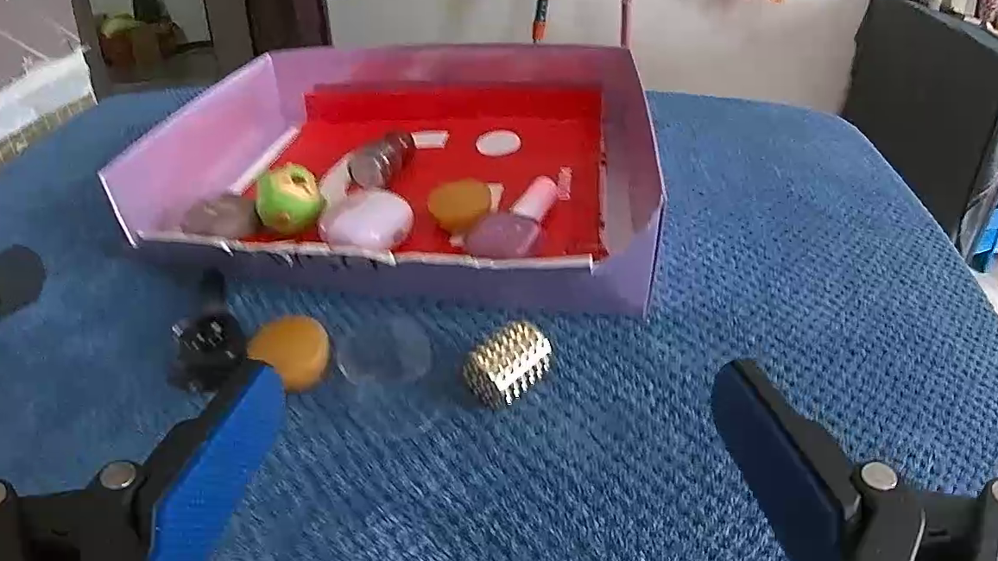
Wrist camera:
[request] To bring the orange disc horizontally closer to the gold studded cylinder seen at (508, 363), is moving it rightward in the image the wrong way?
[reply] no
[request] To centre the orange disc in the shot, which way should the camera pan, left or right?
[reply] left
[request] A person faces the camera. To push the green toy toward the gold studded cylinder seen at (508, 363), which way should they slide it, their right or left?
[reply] left
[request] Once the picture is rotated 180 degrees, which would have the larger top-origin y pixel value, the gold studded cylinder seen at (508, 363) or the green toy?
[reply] the green toy
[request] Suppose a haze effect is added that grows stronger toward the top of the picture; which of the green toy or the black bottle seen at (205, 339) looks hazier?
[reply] the green toy
